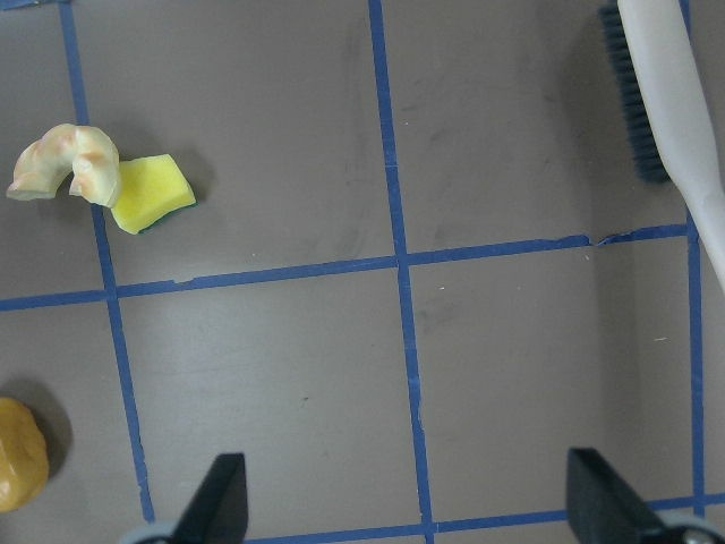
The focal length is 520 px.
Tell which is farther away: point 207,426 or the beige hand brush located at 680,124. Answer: point 207,426
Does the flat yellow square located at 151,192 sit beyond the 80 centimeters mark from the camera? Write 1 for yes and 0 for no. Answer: 0
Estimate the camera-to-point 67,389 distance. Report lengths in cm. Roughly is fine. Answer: 45
